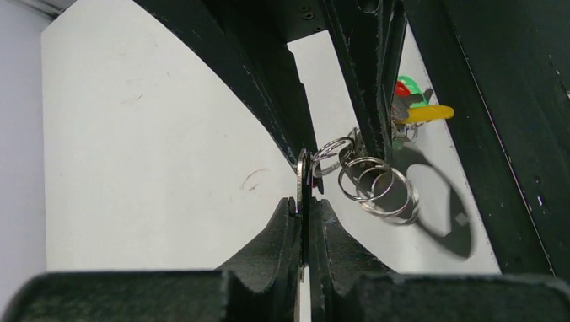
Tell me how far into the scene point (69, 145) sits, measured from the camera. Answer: 67.7 centimetres or so.
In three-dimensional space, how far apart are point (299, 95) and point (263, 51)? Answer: Roughly 3.3 centimetres.
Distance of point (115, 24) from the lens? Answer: It's 65.9 centimetres away.
